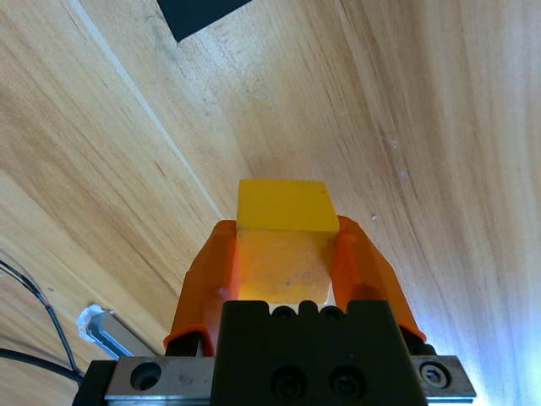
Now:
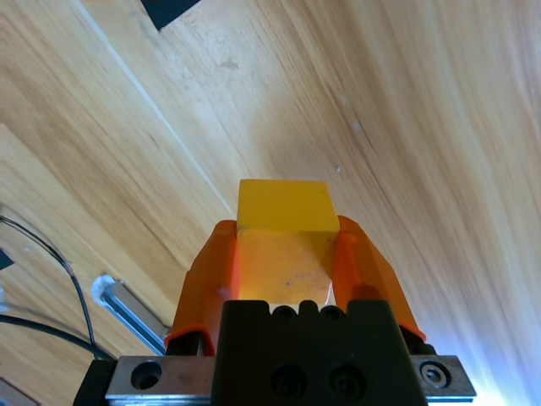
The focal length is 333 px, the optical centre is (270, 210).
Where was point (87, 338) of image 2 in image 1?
[68, 362]
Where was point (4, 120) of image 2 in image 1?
out of view
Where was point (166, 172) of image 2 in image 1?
[173, 206]
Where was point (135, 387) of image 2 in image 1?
on the gripper
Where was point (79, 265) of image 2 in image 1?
[62, 294]
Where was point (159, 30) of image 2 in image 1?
[178, 40]
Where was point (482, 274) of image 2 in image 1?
[502, 324]
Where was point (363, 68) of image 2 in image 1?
[425, 112]
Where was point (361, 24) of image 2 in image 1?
[433, 60]
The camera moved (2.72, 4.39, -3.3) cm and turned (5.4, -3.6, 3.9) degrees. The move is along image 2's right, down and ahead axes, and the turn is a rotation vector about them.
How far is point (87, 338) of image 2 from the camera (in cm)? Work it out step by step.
Match in image 1: (68, 362)
Lens distortion: small
Without the rotation = (68, 362) rotated by (-5.4, 3.6, -3.9) degrees = (98, 409)
Shift in y = 409 - 338 = 71 px
Pixels from centre = 409 - 210 = 199 px
Depth = (focal length · move down - pixels from centre · move ahead) / shift = (333 · 4.39 - 199 · (-3.3)) / 71 = (1461.87 - (-656.7)) / 71 = 2118.57 / 71 = 29.8 cm
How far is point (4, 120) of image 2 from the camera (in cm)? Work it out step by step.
Match in image 1: out of view, so can't triangulate
Depth ≈ 20.8 cm
